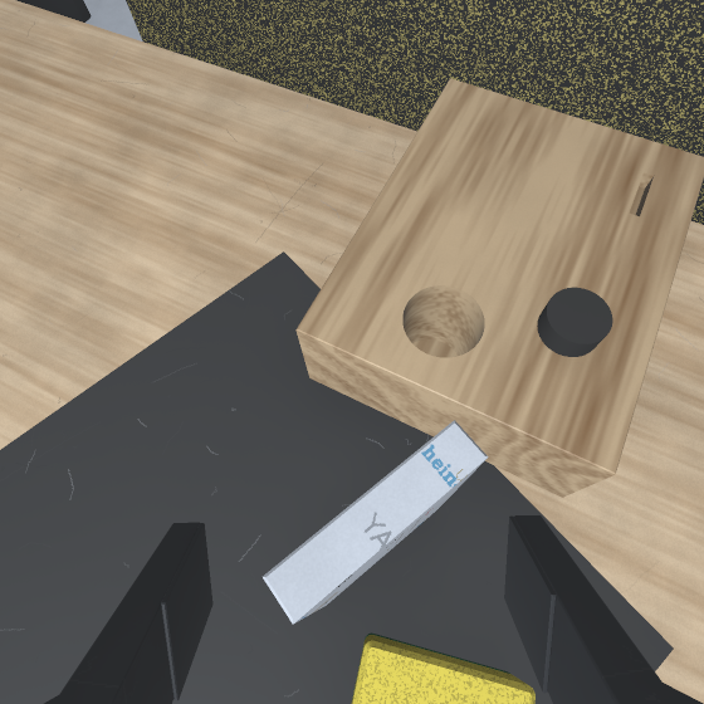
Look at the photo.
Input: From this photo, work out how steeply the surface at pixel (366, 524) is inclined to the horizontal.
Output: 0°
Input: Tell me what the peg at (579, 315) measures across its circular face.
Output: 1.0 inches
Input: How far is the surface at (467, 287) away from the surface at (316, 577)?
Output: 5.7 inches
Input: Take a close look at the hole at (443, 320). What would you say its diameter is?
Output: 1.4 inches
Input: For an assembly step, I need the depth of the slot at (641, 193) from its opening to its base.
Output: 0.4 inches
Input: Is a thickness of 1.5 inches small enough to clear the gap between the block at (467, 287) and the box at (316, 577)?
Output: no
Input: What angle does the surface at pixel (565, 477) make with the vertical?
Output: 0°
